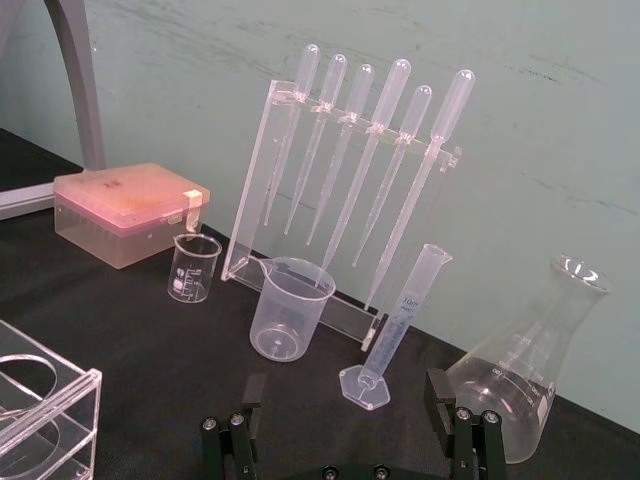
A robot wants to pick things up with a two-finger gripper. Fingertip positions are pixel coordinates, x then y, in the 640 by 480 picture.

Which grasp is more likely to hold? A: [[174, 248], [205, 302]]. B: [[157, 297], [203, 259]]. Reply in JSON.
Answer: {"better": "A", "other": "blocked"}

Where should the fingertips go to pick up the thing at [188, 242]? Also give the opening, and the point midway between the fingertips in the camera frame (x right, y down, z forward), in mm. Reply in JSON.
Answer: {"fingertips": [[170, 254], [216, 293]], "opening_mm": 65, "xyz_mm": [-114, 23, 343]}

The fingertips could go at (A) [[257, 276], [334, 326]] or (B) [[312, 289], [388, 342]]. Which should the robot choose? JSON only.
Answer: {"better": "A", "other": "slips"}

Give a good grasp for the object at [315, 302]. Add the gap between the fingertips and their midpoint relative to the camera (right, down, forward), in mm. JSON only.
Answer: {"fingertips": [[237, 288], [335, 322]], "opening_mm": 83, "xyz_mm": [-30, 47, 314]}

